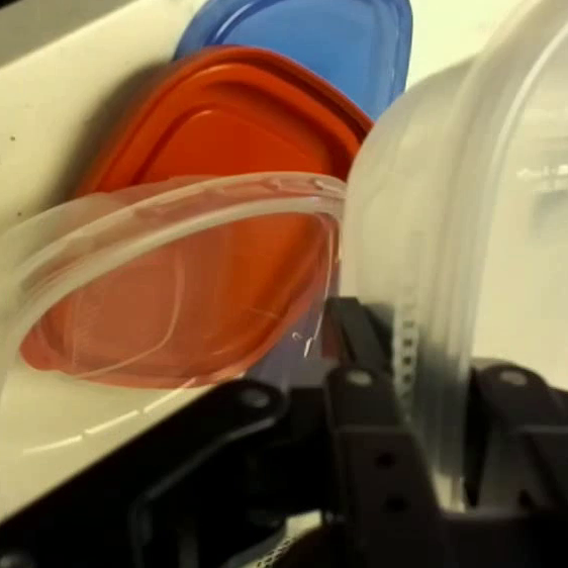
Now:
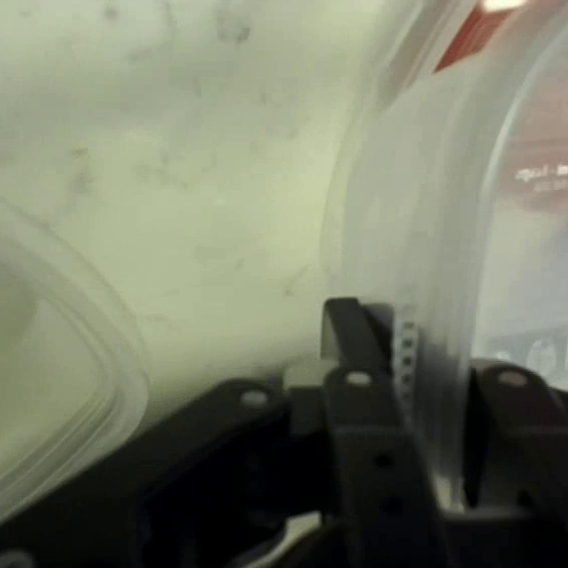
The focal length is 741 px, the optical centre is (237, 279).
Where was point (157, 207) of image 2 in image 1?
out of view
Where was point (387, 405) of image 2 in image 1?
on the gripper
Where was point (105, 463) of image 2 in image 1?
on the gripper
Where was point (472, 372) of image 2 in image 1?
on the gripper
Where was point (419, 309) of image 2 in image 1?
moved
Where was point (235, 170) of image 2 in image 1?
out of view
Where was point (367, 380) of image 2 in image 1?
on the gripper
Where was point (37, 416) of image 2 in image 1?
out of view
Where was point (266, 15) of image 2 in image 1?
out of view
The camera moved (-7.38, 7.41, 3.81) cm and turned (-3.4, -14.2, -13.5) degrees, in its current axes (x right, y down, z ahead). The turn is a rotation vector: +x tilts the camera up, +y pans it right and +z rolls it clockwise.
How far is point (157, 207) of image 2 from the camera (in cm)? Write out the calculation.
In image 1: out of view, so can't triangulate
Estimated depth: about 27.9 cm
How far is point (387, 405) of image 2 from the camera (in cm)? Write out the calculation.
In image 1: it moves with the camera, so can't triangulate
Estimated depth: about 12.2 cm
